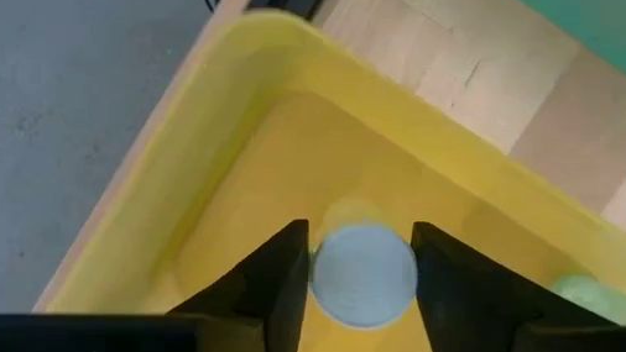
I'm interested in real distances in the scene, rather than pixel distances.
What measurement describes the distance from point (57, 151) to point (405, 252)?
61.7 centimetres

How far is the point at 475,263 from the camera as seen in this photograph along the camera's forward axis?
0.08m

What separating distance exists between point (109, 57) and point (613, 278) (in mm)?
608

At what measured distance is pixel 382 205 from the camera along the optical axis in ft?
0.56

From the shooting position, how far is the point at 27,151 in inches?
22.91

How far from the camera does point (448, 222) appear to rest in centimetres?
16.9

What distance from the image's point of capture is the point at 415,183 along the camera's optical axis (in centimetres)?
16.8

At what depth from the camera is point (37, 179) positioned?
58.4cm

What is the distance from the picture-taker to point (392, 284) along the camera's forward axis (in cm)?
10.3

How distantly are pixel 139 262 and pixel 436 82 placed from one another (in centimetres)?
13.8

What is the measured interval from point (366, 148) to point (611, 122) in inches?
4.06

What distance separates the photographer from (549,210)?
16.5cm

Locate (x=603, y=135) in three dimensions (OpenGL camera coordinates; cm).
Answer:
(12.2, 1.7, -16.2)

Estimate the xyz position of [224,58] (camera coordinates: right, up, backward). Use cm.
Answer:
(-2.7, 3.6, -12.3)

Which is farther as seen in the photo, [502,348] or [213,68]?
[213,68]

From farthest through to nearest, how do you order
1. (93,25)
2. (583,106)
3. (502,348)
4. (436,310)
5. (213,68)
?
(93,25), (583,106), (213,68), (436,310), (502,348)

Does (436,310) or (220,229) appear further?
(220,229)

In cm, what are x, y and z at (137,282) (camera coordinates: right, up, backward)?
(-7.0, -4.3, -16.3)

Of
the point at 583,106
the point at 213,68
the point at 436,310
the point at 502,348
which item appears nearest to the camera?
the point at 502,348

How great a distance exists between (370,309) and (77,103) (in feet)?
1.96

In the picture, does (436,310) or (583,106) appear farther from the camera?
(583,106)

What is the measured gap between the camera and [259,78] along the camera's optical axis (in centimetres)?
16.2
